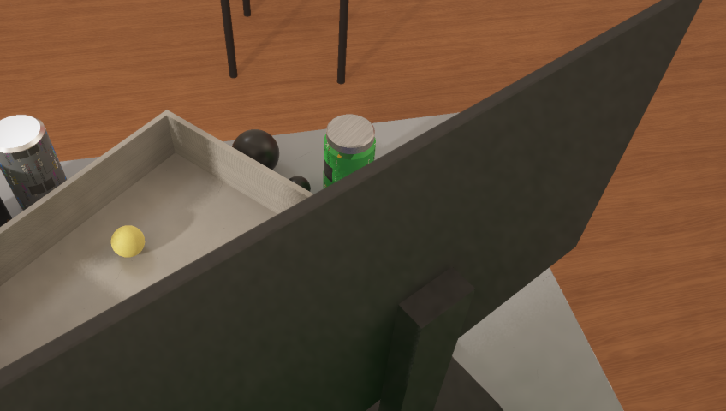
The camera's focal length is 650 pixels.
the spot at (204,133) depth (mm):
865
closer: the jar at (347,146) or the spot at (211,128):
jar at (347,146)
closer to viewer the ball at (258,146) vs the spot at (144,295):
spot at (144,295)
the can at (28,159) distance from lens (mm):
779
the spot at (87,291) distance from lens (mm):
779
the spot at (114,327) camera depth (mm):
270
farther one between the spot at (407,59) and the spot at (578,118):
spot at (407,59)
